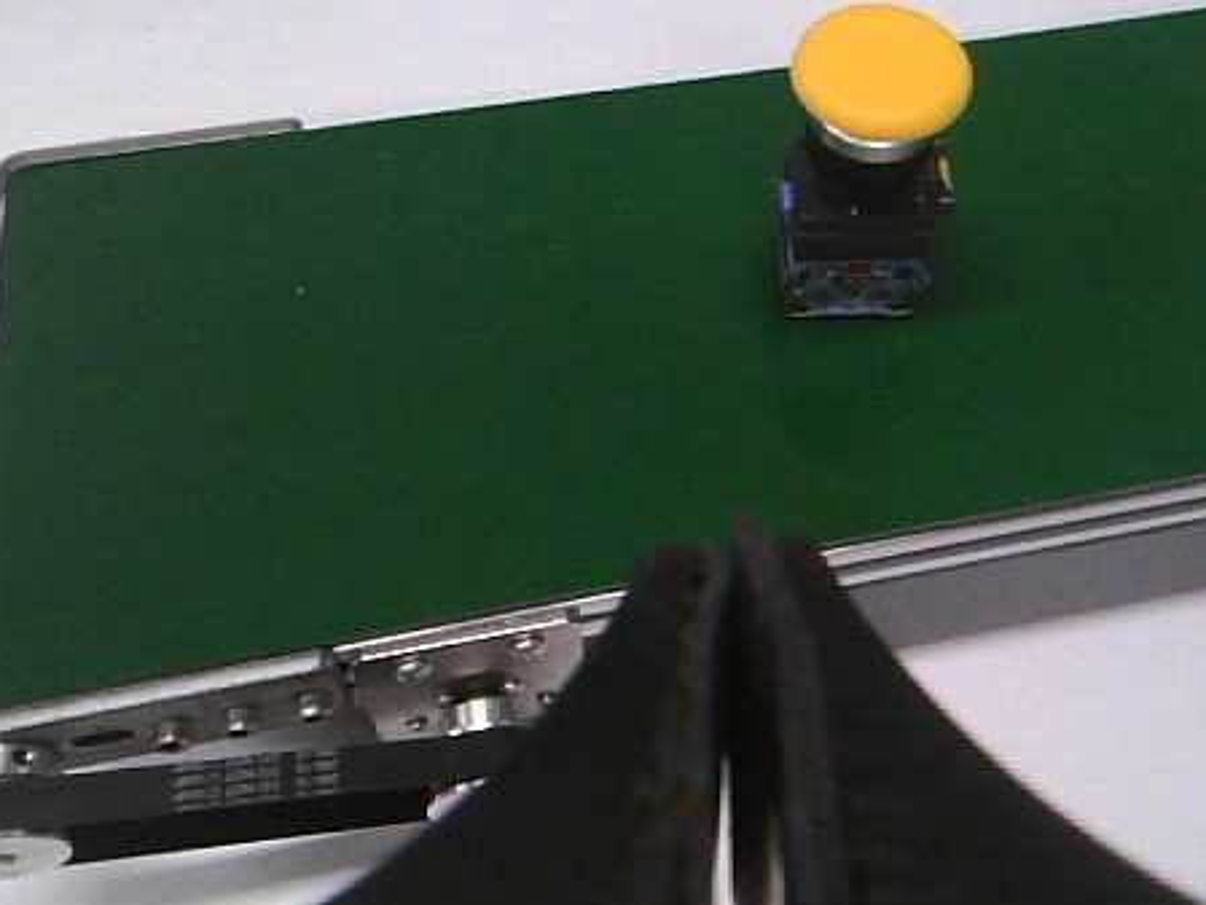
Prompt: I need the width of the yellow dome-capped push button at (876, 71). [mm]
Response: 36 mm.

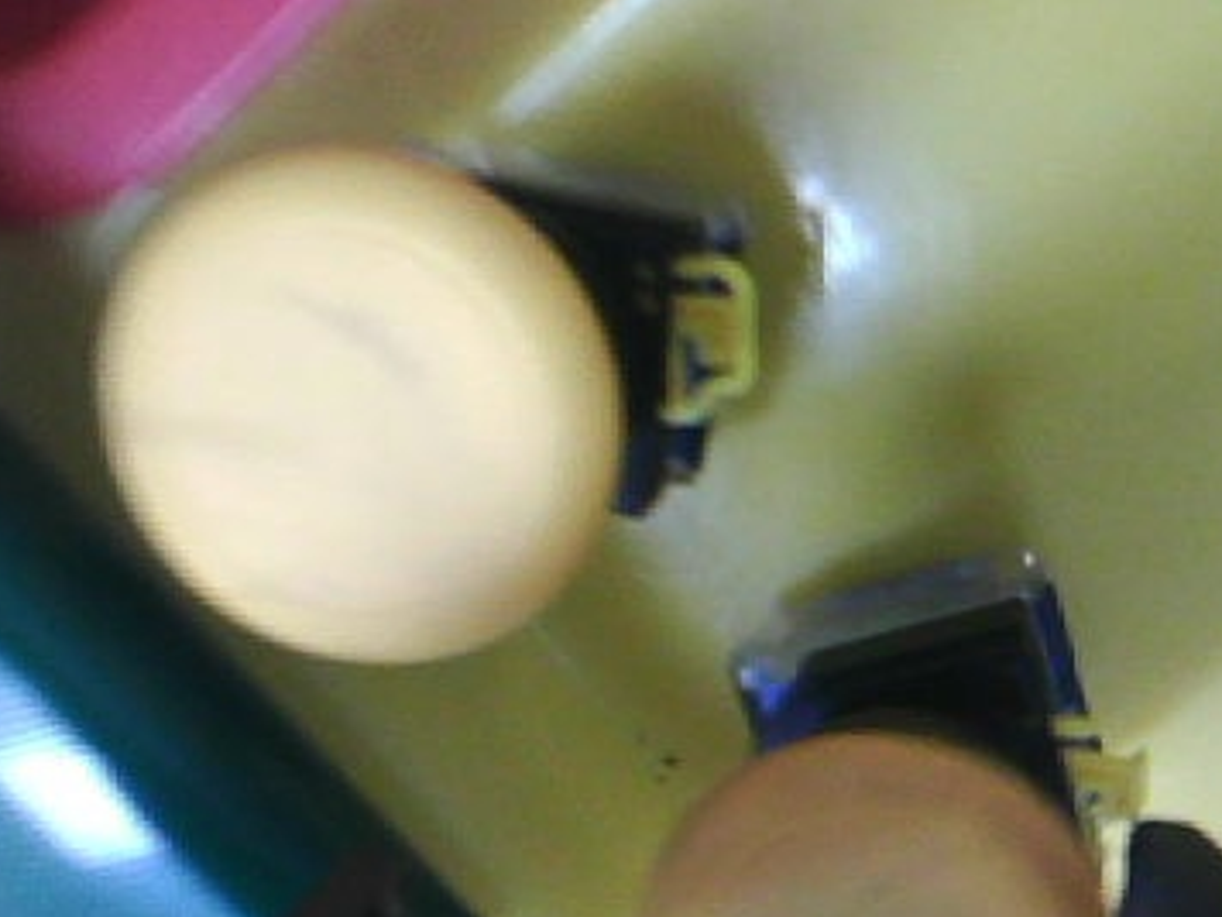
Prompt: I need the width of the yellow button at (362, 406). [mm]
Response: 40 mm.

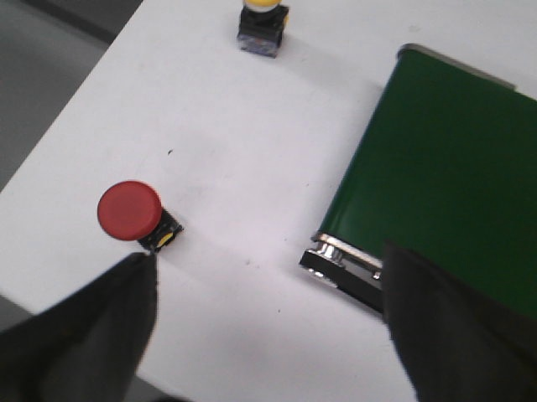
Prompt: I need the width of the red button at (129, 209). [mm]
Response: 38 mm.

